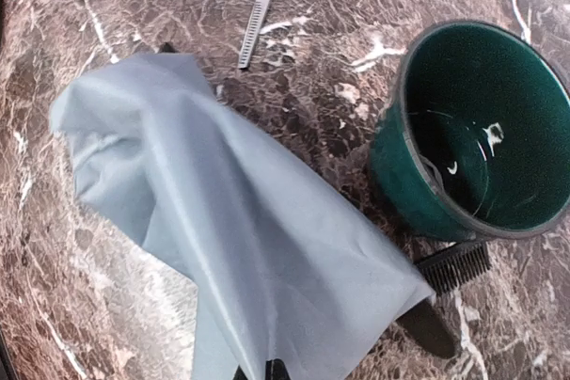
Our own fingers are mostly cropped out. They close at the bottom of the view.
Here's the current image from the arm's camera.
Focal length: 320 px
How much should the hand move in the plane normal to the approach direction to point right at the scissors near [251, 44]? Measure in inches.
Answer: To center the scissors near [251, 44] on the tool axis, the gripper moves 0.3 inches to the left and 4.0 inches up.
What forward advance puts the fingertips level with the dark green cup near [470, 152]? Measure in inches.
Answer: Looks like 3.9 inches.
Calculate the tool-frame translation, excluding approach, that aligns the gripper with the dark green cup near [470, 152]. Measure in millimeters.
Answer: The gripper should go 123 millimeters to the right and 48 millimeters up.
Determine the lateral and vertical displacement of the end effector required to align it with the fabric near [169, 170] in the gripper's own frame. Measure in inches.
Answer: The in-plane displacement from the gripper axis to the fabric near [169, 170] amounts to 1.1 inches to the left and 2.3 inches up.
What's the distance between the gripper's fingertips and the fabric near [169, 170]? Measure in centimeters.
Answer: 6.9 centimeters in a straight line.
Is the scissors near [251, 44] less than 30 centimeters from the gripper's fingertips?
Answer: Yes.
